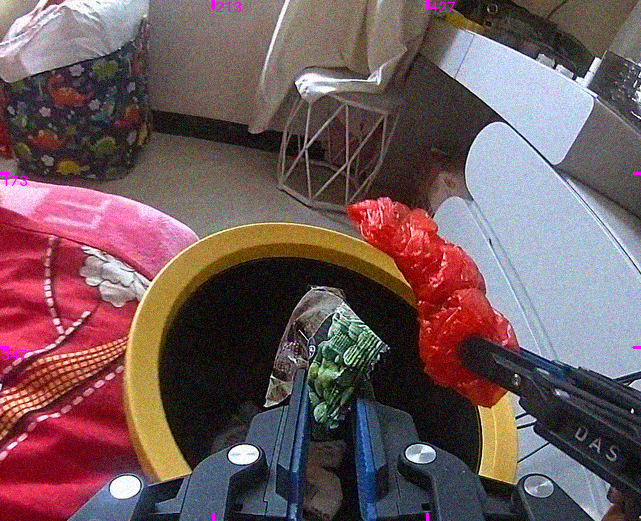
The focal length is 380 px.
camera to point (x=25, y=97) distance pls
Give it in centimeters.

About 78.5 cm.

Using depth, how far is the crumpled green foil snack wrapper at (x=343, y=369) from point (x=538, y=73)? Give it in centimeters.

They're about 71.0 cm apart.

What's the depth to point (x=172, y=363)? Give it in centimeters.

20.6 cm, roughly.

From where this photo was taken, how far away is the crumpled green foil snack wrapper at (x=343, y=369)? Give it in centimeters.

Estimated at 10.2 cm.

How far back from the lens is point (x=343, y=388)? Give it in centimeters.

Somewhere near 10.0 cm.

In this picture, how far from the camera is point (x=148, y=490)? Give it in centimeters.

I'd estimate 6.3 cm.

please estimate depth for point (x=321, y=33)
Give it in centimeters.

Its depth is about 107.7 cm.

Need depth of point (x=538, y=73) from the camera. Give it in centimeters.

That's 55.8 cm.

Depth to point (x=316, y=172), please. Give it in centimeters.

Looks like 139.7 cm.

